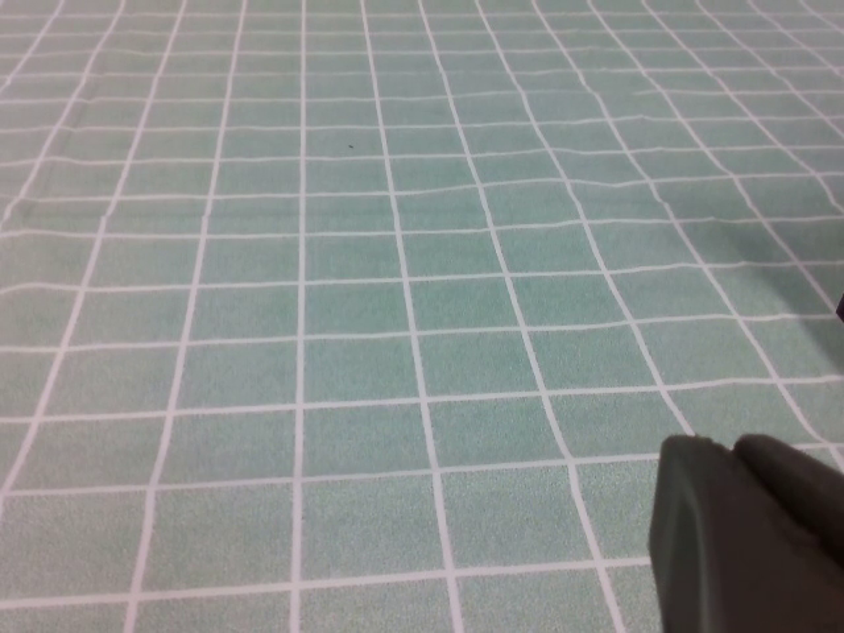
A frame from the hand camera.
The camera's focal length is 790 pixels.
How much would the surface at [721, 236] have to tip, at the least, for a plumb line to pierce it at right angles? 0°
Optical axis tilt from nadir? 51°
